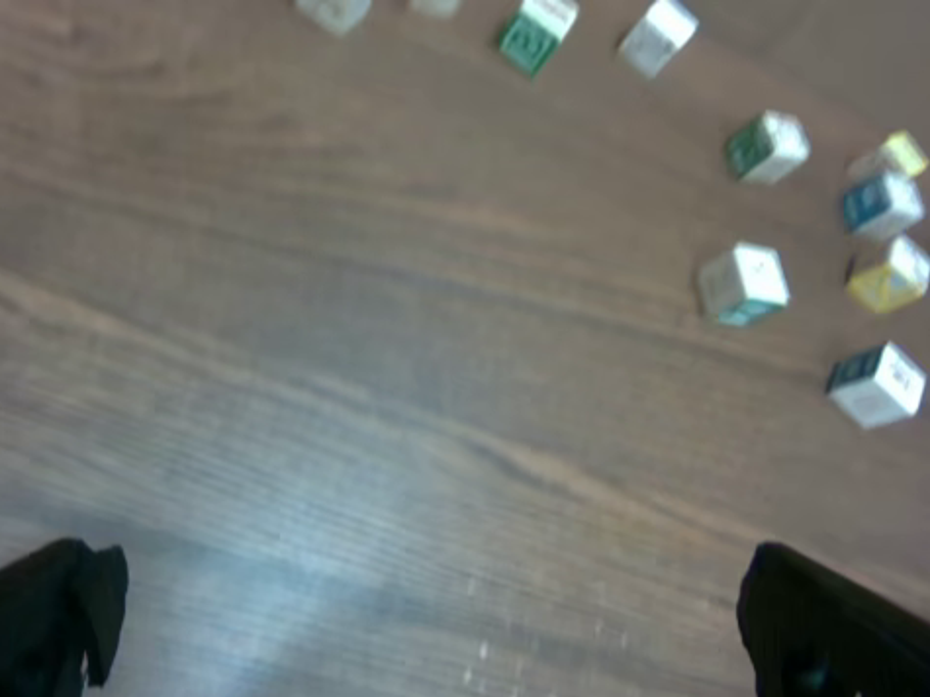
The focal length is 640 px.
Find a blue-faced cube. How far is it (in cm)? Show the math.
Location: (878, 382)
Opposite edges: (863, 352), (891, 421)
Size in the image = √((891 - 863)² + (421 - 352)²) = 74 px
True size ≈ 4.0 cm
Depth = focal length × true size / size in the image = 640 × 4.0 / 74 = 34.6 cm
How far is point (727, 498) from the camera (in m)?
0.309
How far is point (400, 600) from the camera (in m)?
0.234
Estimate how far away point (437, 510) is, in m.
0.253
